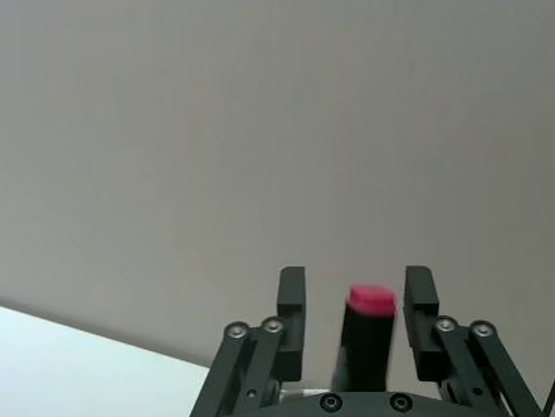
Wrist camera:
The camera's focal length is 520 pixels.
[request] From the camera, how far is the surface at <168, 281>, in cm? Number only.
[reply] 34.3
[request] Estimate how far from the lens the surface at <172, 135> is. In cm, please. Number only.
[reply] 30.6
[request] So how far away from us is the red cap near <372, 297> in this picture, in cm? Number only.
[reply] 15.2
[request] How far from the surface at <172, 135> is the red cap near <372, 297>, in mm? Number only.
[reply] 190
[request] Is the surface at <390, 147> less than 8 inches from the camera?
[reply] No.
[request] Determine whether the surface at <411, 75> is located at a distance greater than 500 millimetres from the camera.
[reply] No.
